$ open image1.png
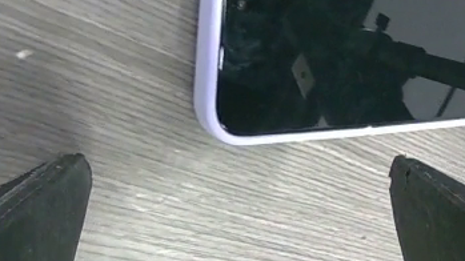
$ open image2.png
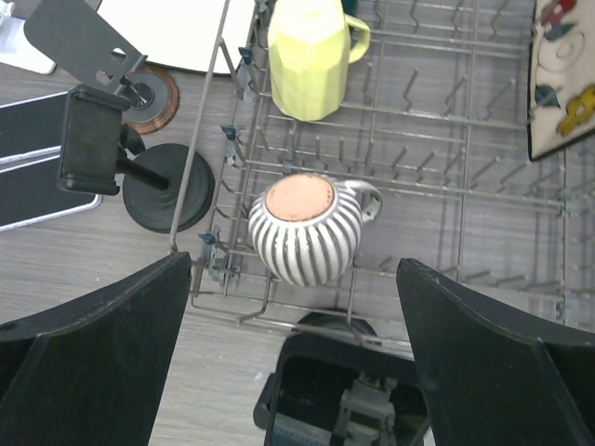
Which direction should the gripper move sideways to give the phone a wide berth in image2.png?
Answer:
right
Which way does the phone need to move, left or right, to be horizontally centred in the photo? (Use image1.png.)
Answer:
left
